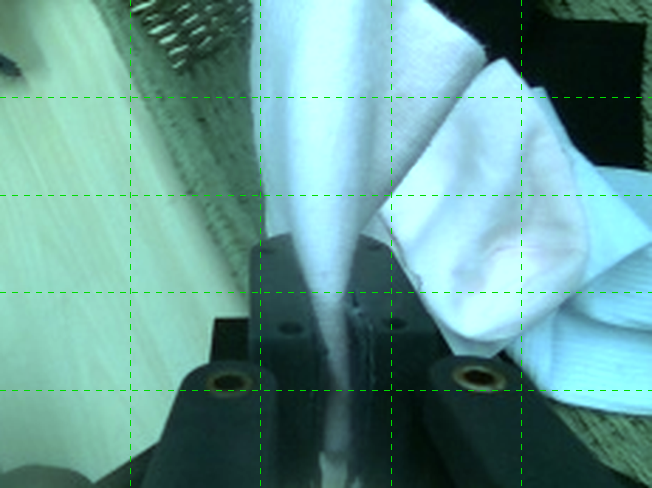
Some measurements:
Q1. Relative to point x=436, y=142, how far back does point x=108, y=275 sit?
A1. roughly 6.2cm

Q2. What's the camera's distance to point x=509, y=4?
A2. roughly 30.3cm

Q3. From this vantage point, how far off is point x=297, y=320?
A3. roughly 8.4cm

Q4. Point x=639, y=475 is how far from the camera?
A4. roughly 26.0cm

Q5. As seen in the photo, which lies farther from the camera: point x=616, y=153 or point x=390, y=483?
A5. point x=616, y=153

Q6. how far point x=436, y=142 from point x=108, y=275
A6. roughly 18.8cm

